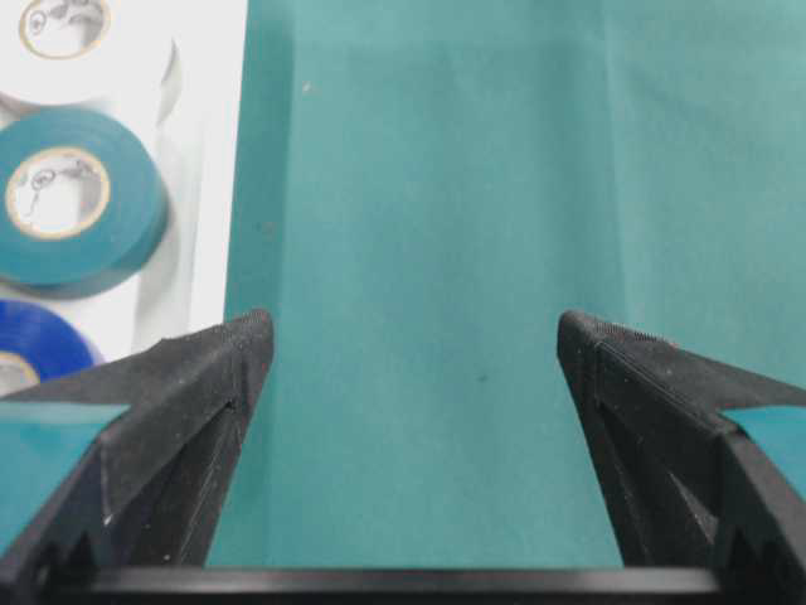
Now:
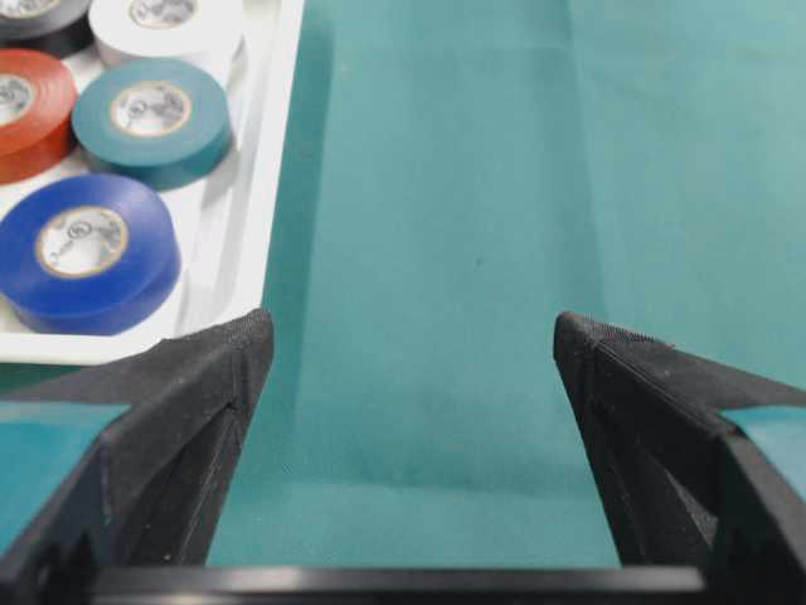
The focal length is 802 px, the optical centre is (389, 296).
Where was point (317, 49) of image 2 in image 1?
[273, 56]
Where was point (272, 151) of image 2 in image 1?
[214, 279]
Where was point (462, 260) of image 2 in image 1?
[461, 379]
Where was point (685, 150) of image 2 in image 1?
[742, 196]
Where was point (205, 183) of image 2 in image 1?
[140, 279]
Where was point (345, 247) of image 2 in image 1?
[317, 367]
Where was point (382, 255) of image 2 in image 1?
[362, 376]
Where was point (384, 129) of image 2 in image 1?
[361, 181]
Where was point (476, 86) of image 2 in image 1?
[478, 106]
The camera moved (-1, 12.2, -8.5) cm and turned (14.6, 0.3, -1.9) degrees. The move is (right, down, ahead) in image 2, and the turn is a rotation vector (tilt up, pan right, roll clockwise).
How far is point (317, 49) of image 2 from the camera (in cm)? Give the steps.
In image 1: (273, 56)
Lens distortion: small
Without the rotation = (273, 56) rotated by (-14.6, -0.3, 1.9) degrees = (278, 263)
Parallax in y = 263 - 49 = 214 px
Pixels from centre = 263 - 296 = -33 px
Depth = (focal length * move down - pixels from centre * move ahead) / parallax = (802 * 12.2 - (-33) * (-8.5)) / 214 = (9784.4 - 280.5) / 214 = 9503.9 / 214 = 44.4 cm
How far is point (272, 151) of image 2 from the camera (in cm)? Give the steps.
In image 1: (214, 279)
Lens distortion: small
Without the rotation = (214, 279) rotated by (-14.6, -0.3, 1.9) degrees = (202, 481)
Parallax in y = 481 - 151 = 330 px
Pixels from centre = 481 - 296 = 185 px
Depth = (focal length * move down - pixels from centre * move ahead) / parallax = (802 * 12.2 - 185 * (-8.5)) / 330 = (9784.4 - (-1572.5)) / 330 = 11356.9 / 330 = 34.4 cm
